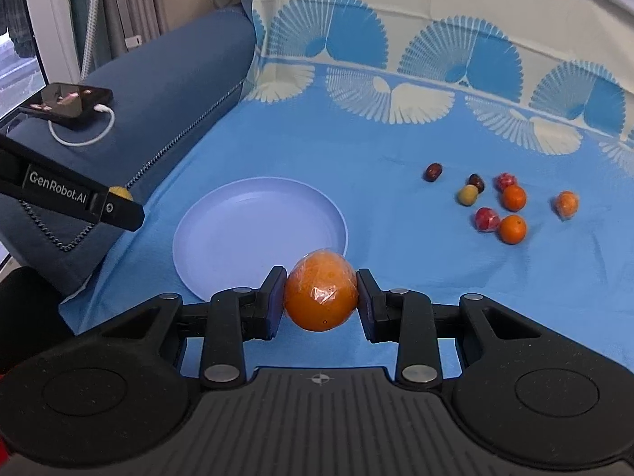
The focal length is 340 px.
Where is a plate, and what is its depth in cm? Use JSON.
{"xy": [253, 225], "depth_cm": 41.0}
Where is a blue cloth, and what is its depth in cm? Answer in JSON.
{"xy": [600, 277], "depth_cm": 32.6}
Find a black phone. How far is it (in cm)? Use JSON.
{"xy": [68, 105], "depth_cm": 33.0}
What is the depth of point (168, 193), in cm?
44.7
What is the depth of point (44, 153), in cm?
29.3
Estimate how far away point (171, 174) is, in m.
0.458
